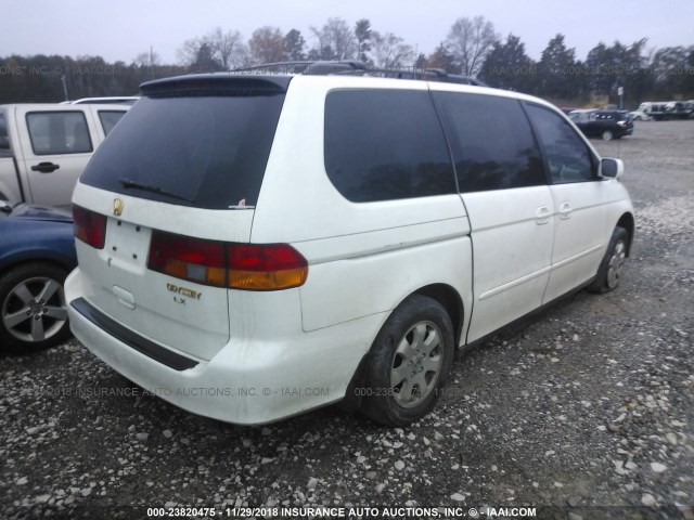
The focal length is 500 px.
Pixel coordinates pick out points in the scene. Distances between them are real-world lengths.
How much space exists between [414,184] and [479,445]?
1401 millimetres

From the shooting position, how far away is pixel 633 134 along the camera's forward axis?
29516 mm

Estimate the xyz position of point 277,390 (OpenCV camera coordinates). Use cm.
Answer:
(-29, 53, 205)

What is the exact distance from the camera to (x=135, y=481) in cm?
232

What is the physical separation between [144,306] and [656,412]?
288cm

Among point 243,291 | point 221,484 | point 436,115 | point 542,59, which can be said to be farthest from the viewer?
point 542,59

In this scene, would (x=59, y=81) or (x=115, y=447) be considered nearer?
(x=115, y=447)

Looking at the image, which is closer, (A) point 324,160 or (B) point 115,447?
(A) point 324,160

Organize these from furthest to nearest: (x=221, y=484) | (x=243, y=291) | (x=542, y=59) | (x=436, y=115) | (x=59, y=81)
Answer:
(x=542, y=59), (x=59, y=81), (x=436, y=115), (x=221, y=484), (x=243, y=291)

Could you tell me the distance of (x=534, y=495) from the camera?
2.28 m

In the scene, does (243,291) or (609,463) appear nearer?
(243,291)

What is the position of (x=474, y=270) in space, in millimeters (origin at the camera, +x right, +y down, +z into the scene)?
(727, 59, 2852)

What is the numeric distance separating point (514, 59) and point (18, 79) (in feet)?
157

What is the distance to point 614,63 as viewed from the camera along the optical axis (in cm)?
6681

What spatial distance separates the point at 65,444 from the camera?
8.41 ft

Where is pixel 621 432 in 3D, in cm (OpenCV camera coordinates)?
(150, 94, 272)

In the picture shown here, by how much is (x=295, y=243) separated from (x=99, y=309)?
137 cm

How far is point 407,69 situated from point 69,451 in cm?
278

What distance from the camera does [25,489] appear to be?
7.41 feet

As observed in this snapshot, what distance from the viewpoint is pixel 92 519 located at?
6.92 feet

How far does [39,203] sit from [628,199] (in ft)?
20.2

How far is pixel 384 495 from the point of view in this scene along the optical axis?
2264 mm

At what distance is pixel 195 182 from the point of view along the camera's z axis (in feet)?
6.95
